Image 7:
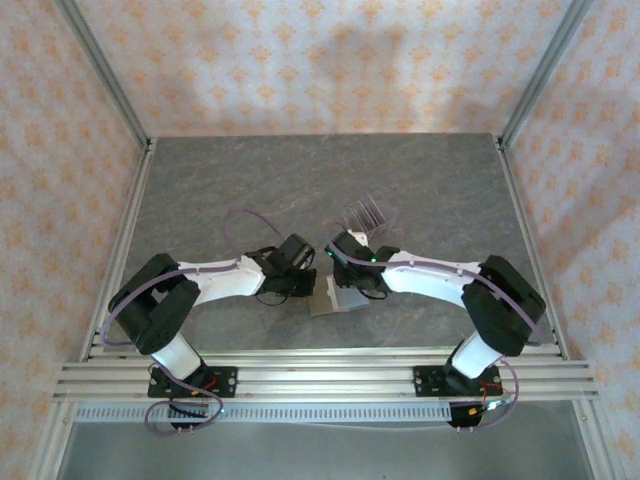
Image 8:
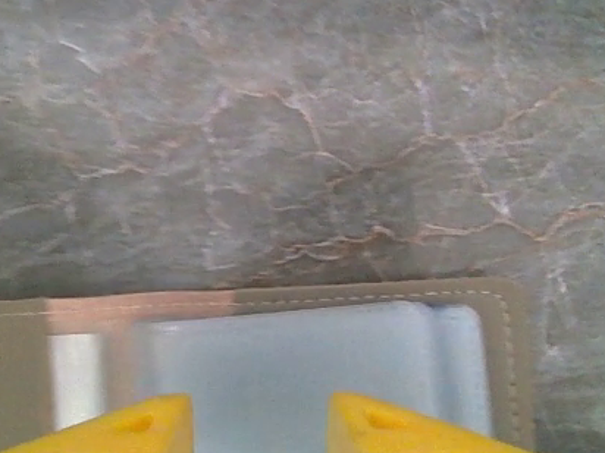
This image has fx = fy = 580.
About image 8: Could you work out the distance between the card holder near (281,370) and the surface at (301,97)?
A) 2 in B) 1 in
A
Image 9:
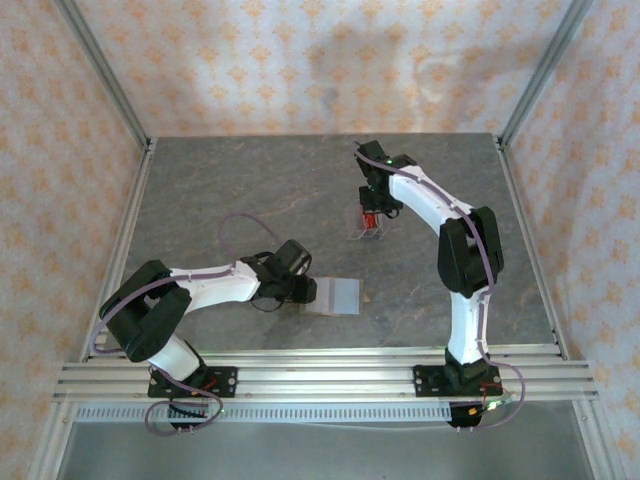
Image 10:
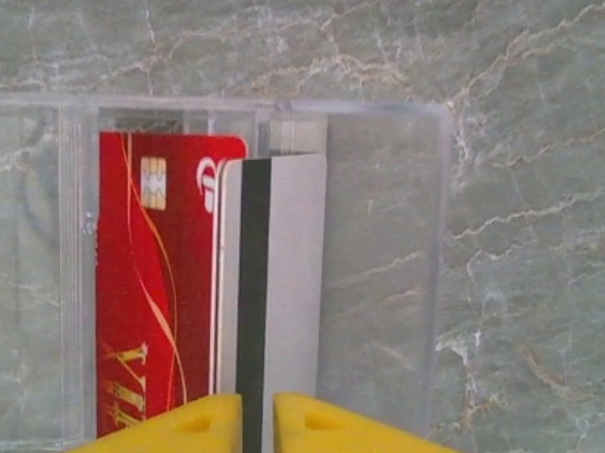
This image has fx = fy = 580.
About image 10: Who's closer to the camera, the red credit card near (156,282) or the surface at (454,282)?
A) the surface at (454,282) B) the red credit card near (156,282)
B
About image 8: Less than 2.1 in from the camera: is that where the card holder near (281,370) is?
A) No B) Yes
A
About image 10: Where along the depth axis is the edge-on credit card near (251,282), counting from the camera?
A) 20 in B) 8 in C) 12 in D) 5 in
D
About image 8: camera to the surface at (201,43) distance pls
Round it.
5 in
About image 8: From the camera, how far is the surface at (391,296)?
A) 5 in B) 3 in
A
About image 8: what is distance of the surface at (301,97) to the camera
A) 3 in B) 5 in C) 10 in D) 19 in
B
